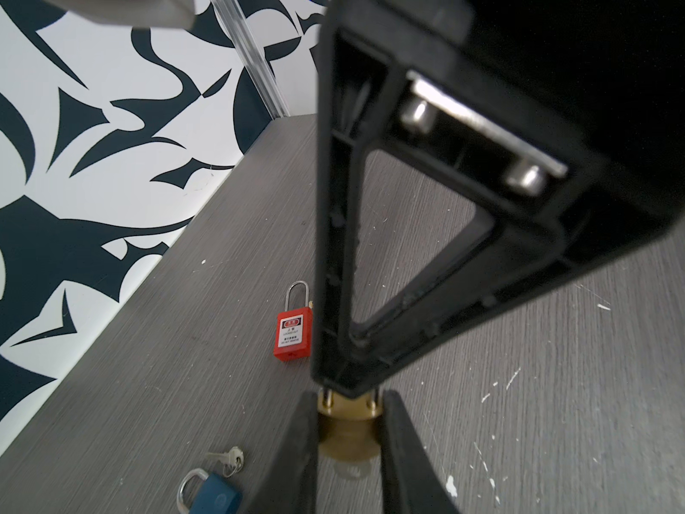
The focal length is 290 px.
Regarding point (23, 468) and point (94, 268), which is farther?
point (94, 268)

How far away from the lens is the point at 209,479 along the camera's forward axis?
264 mm

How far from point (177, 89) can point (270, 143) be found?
193mm

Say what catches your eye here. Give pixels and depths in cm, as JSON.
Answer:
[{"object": "smooth brass lock", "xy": [349, 429], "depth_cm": 7.8}, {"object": "shackle", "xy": [372, 395], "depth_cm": 8.8}, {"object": "red lock", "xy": [292, 335], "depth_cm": 31.0}, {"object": "bench", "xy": [549, 401], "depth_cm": 22.2}]

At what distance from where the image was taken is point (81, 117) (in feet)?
1.45

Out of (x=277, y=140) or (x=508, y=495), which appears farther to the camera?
(x=277, y=140)

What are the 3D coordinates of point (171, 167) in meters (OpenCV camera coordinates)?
(-0.332, -0.165, 0.561)

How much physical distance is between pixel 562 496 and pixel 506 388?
6.5 centimetres

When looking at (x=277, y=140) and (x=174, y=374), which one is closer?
(x=174, y=374)

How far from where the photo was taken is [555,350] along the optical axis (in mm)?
239

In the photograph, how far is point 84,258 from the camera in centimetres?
46.6

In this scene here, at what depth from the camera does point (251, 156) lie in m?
0.64

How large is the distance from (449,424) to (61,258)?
56.5cm

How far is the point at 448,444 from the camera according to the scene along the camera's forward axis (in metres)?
0.23

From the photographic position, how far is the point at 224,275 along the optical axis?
437 mm

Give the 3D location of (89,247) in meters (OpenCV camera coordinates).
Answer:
(-0.405, -0.015, 0.468)

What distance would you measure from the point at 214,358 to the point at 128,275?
0.955 feet

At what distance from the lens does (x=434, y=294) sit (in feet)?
0.24
